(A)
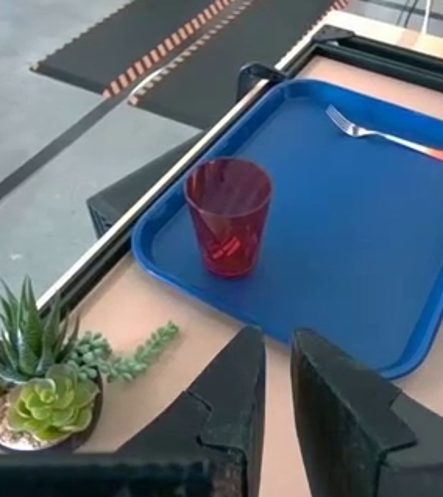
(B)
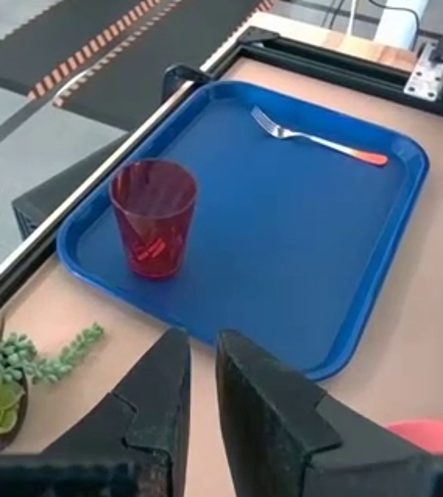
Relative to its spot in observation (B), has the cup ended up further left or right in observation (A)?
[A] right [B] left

A

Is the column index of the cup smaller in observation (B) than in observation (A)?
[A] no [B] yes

B

